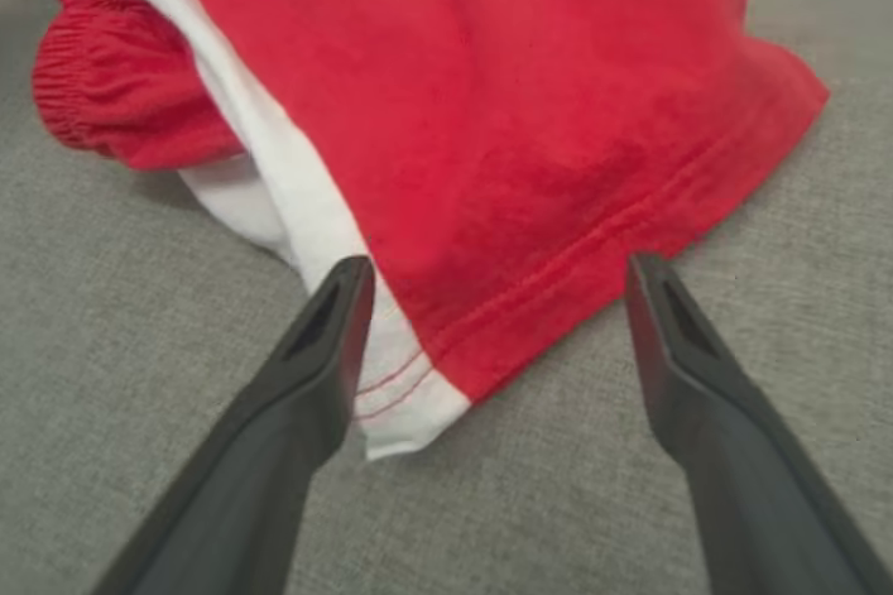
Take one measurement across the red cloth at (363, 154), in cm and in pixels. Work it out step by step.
Actual size ≈ 18.9 cm
Edge pixels: (40, 112), (740, 203)
Size in the image = √((740 - 40)² + (203 - 112)²) = 706 px
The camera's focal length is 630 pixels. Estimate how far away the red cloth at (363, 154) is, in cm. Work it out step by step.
Distance from the camera = focal length × actual size / size in the image = 630 × 18.9 / 706 = 16.9 cm
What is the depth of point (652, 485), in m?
0.132
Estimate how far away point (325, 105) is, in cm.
15.6
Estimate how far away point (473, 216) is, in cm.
13.4
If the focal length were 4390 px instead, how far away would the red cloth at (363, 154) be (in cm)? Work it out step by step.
Distance from the camera = focal length × actual size / size in the image = 4390 × 18.9 / 706 = 117.5 cm
